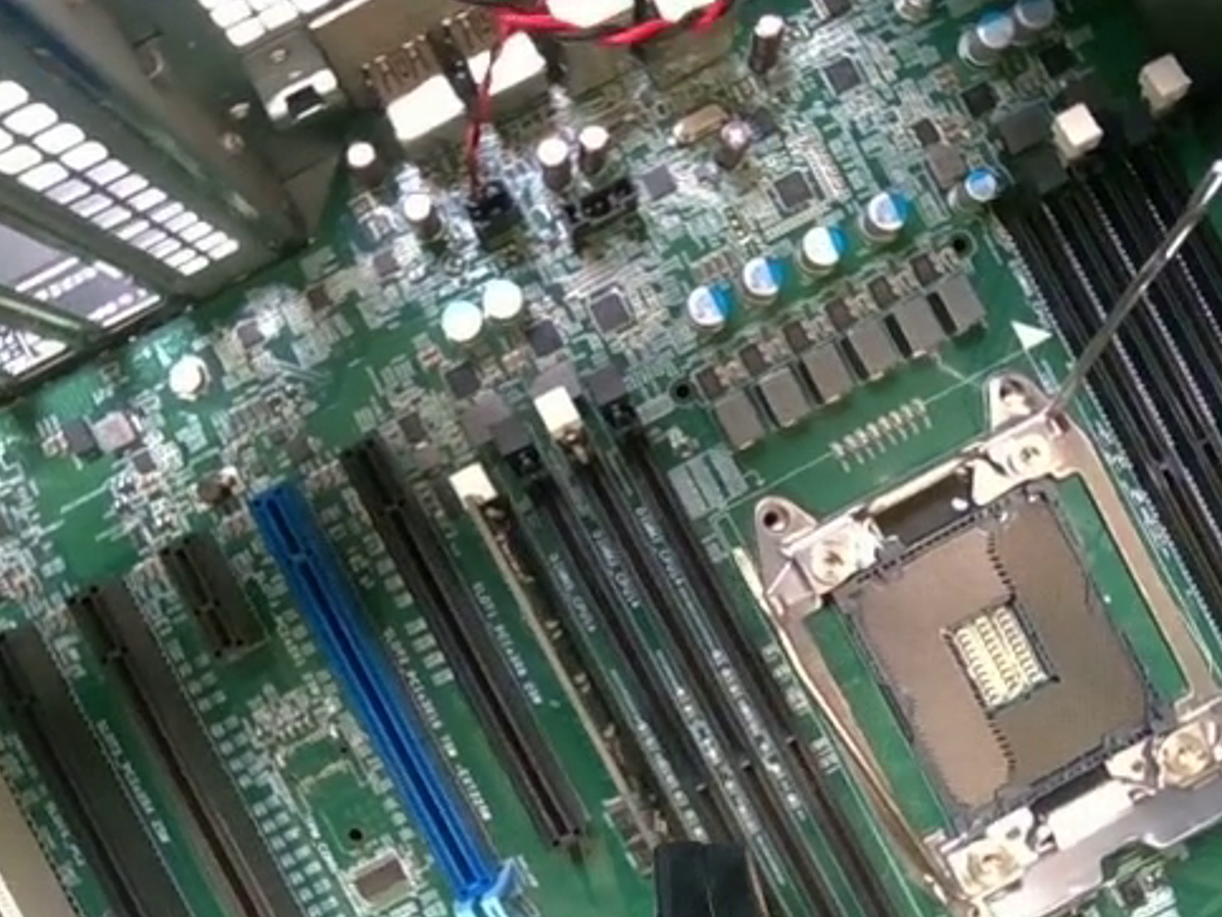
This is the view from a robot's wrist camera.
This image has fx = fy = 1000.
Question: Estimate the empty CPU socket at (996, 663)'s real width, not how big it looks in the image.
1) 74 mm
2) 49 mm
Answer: 2) 49 mm

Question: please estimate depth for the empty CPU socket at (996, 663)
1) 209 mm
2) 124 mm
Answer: 1) 209 mm

